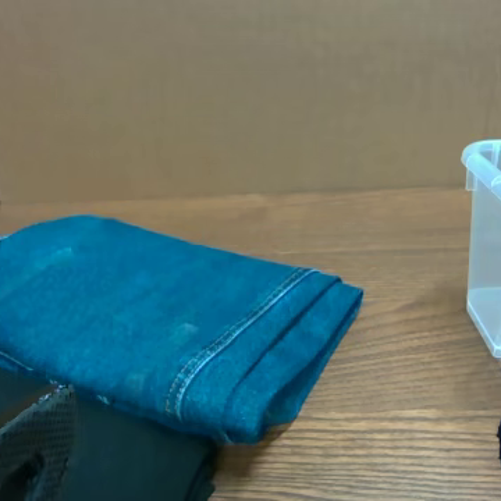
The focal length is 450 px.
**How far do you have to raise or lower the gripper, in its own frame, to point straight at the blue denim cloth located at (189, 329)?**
108 millimetres down

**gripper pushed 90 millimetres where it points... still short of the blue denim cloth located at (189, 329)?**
yes

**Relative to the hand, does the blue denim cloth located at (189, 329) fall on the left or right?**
left

